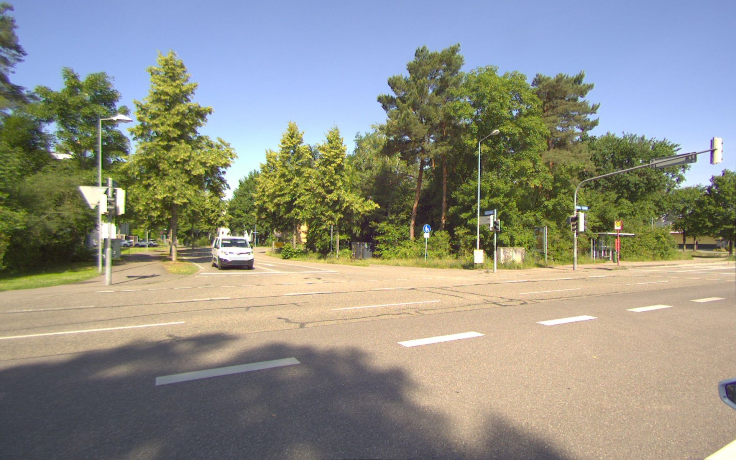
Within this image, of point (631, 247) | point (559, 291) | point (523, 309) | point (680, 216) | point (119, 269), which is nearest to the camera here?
point (523, 309)

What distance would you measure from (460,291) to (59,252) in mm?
25684

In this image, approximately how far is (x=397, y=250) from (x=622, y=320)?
2688cm

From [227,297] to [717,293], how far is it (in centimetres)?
1306

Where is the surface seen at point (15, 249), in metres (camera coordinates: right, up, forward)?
(-15.87, -0.72, 16.86)

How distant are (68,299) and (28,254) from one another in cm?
1337

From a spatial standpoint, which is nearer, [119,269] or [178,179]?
[119,269]

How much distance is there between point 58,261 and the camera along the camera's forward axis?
2249cm

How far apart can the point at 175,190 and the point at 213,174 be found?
11.3ft

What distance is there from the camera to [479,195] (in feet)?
93.1

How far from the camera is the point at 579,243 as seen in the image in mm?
35533

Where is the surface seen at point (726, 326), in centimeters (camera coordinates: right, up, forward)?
(607, -153, 644)

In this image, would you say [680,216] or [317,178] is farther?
[680,216]

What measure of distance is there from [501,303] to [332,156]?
24.1 m

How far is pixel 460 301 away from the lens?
8.80 m

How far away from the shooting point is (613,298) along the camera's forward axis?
939 cm

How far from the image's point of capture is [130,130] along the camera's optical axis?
2366 cm

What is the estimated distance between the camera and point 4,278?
1383 centimetres

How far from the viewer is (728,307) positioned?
8.12 meters

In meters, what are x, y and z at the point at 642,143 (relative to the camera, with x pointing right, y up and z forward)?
(31.15, 9.79, 43.30)

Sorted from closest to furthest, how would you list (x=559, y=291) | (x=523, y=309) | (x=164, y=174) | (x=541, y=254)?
(x=523, y=309) < (x=559, y=291) < (x=164, y=174) < (x=541, y=254)

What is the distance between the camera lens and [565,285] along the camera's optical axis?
12335mm

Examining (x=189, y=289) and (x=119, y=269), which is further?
(x=119, y=269)
